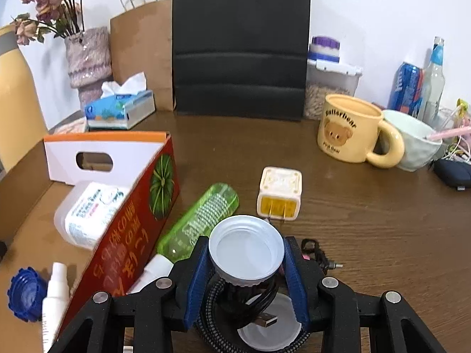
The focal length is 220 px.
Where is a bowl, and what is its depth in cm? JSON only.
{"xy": [414, 146], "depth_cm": 24.5}
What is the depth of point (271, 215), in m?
0.21
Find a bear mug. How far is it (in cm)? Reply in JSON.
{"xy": [354, 135], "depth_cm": 26.8}
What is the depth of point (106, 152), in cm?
20.8
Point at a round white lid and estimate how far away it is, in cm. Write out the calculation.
Pixel: (247, 250)
Opposite edges: (212, 262), (281, 236)
Size in pixels = √((281 − 212)² + (262 − 236)²) = 74 px
Physical size ≈ 3.8 cm
Distance = focal length × physical size ÷ size in pixels = 220 × 3.8 ÷ 74 = 11.3 cm
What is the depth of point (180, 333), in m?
0.12
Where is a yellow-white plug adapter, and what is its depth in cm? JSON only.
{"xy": [280, 193], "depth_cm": 19.3}
